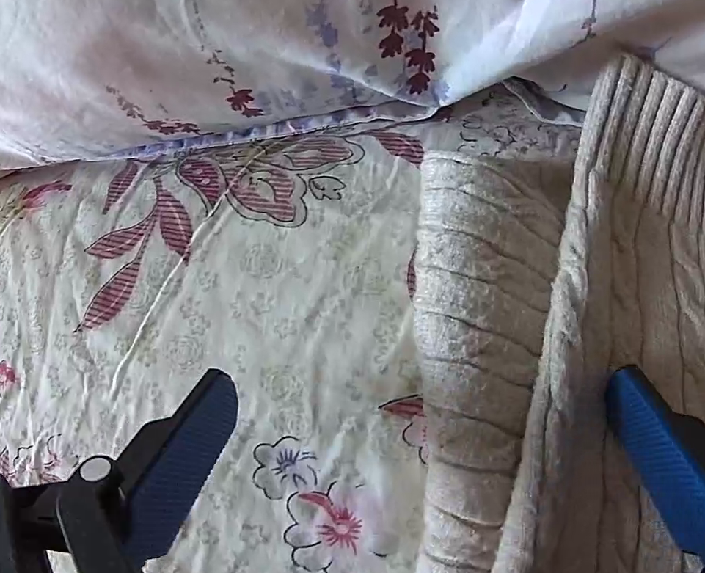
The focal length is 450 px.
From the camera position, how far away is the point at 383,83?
0.460 ft

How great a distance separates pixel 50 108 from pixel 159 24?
67 mm

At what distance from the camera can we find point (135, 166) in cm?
18.3

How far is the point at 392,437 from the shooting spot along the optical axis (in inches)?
4.76

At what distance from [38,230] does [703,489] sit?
0.819 ft

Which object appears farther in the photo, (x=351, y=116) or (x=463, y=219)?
(x=351, y=116)

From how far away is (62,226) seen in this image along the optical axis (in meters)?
0.175

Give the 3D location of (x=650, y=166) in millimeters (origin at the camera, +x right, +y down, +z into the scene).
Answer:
(100, -40, 124)

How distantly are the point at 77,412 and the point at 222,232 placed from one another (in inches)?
3.45

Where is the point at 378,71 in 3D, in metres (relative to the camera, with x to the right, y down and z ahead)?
(0.007, -0.070, 0.135)

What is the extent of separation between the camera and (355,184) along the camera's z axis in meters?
0.160

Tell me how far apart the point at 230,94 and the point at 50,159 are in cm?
11.1

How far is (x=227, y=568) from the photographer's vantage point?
0.109m

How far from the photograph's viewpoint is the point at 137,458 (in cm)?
7.8

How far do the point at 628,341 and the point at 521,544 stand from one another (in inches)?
2.57

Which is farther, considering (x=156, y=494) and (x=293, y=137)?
(x=293, y=137)

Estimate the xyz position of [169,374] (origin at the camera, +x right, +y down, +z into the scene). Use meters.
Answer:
(-0.061, 0.030, 0.139)

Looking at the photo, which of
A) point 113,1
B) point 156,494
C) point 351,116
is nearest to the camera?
point 156,494

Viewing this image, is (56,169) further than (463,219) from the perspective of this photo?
Yes

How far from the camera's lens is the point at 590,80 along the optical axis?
0.133m

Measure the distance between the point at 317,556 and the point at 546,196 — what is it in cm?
12.7

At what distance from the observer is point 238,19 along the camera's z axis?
112 mm

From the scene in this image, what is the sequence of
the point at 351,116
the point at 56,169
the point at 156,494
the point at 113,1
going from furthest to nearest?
the point at 56,169 > the point at 351,116 > the point at 113,1 > the point at 156,494
